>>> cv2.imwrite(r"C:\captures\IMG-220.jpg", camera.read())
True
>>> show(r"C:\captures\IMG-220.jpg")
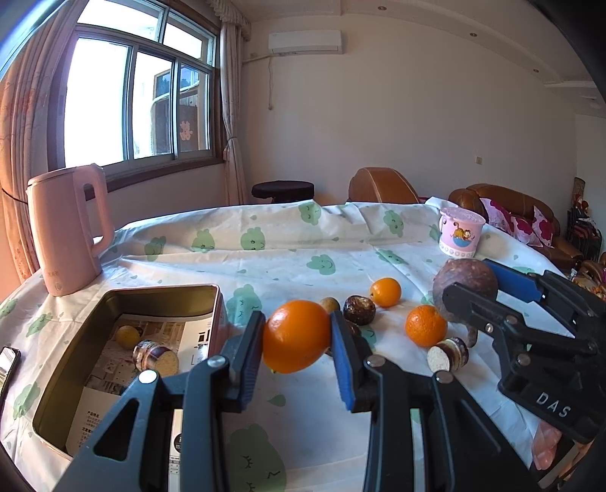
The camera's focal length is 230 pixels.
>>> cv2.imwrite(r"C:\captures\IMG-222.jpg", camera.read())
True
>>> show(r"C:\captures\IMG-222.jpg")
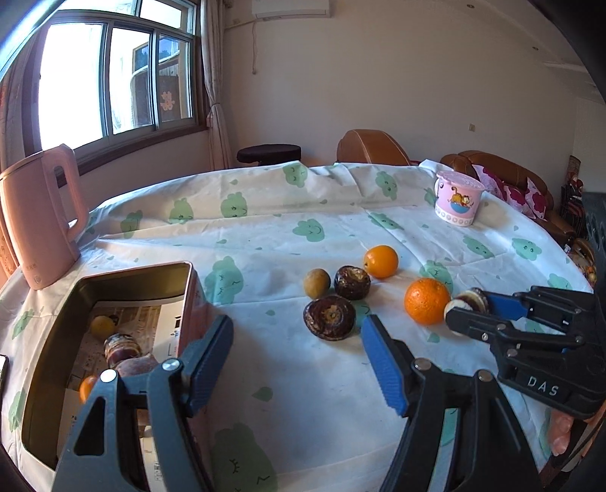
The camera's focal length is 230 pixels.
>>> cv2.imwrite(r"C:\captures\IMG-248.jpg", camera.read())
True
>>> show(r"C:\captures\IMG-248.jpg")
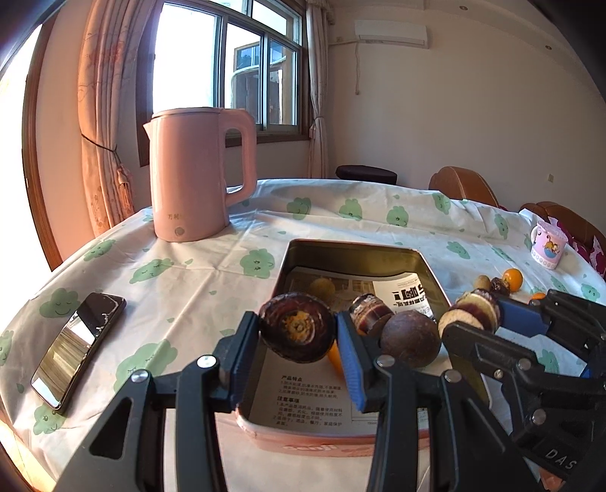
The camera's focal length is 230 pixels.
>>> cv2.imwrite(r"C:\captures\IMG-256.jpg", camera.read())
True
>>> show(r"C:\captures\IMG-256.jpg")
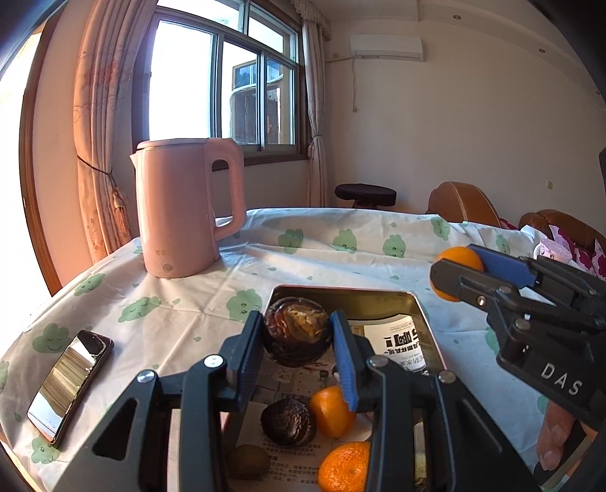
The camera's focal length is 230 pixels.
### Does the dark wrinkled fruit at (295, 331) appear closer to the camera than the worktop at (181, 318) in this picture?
yep

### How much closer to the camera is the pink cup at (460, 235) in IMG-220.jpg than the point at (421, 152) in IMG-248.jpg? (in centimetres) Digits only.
164.7

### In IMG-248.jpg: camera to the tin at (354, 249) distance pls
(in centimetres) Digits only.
25.1

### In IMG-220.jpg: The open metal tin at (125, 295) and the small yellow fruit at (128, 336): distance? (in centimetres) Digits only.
5.5

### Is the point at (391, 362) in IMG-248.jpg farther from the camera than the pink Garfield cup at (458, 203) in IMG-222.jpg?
nope

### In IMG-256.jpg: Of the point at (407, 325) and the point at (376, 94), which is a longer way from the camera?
point at (376, 94)

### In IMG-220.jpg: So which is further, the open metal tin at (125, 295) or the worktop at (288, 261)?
worktop

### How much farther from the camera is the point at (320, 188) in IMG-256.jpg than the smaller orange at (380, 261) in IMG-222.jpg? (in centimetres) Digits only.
207.4

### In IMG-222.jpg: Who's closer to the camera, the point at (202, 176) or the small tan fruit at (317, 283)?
small tan fruit at (317, 283)

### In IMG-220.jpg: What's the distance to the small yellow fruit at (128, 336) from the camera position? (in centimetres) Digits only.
18.1

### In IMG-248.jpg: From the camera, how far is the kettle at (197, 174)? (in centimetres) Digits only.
31.4

